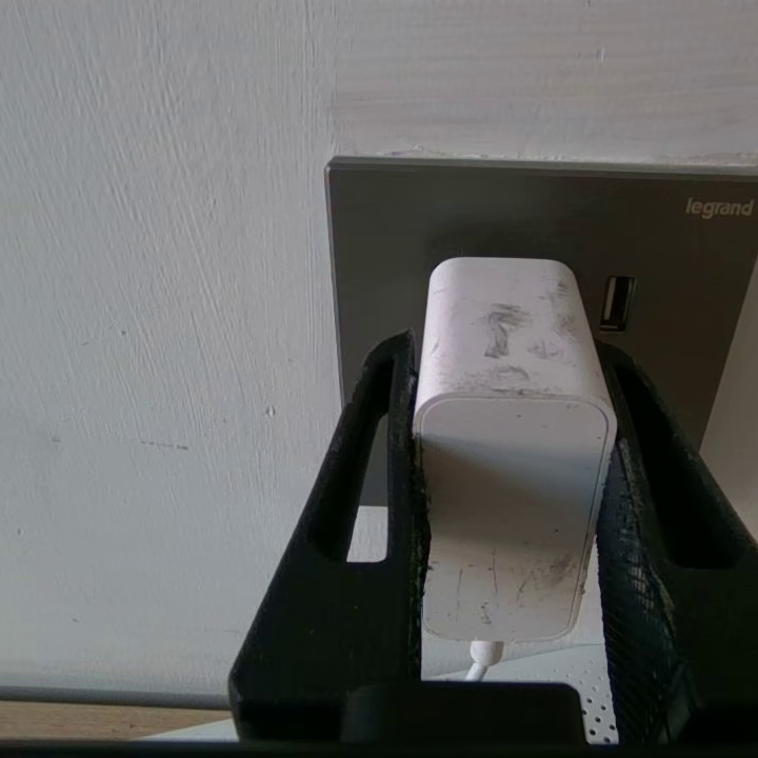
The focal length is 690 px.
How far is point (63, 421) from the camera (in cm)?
18.2
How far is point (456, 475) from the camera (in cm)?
10.6
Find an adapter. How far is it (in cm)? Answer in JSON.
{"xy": [513, 442], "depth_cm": 10.3}
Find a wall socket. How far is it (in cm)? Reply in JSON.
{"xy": [683, 253], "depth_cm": 14.0}
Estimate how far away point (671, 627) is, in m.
0.07
